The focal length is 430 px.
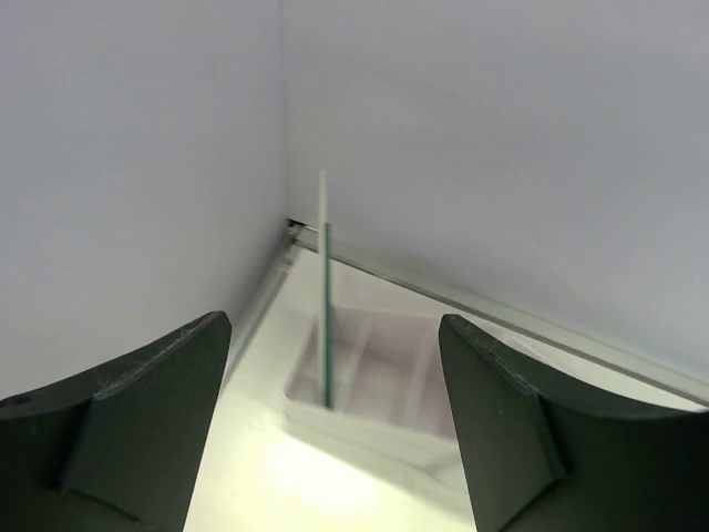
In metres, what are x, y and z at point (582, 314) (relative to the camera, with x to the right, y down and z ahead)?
(0.262, 0.047, 0.485)

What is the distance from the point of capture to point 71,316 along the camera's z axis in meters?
0.251

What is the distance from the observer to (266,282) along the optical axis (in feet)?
1.630

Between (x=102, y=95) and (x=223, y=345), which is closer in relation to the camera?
(x=223, y=345)

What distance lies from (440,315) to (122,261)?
33.4 cm

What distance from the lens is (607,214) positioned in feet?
1.203

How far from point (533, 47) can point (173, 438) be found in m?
0.309

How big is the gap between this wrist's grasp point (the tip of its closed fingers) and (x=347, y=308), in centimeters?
27.5

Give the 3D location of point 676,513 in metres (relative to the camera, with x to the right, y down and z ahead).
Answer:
(0.036, 0.026, 0.047)

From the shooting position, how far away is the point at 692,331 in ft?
1.450

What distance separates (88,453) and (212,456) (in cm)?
36.1

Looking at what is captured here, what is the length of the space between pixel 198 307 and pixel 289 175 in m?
0.176

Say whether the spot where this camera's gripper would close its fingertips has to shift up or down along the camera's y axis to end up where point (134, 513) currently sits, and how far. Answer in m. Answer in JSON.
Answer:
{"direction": "down", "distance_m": 0.032}

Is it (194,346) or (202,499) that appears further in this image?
(202,499)

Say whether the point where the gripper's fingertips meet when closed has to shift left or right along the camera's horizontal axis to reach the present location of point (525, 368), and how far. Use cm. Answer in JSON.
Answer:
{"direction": "right", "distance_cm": 4.3}

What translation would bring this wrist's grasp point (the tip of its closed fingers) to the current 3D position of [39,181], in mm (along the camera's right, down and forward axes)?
(-138, -59, 48)

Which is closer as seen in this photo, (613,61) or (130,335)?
(613,61)

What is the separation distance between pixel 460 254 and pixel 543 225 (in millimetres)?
100

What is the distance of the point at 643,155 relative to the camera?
0.314 metres

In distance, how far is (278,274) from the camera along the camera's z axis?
502 millimetres

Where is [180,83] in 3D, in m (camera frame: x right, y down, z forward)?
(-0.106, -0.118, 0.268)

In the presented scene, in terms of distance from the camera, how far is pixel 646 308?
0.441 meters

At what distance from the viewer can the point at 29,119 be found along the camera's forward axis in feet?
0.597

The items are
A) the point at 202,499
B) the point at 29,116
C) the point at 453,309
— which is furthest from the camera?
the point at 453,309

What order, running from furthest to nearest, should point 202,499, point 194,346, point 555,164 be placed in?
point 202,499, point 555,164, point 194,346

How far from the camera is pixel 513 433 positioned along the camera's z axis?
8.5 cm

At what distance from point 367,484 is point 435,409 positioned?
3.81 inches
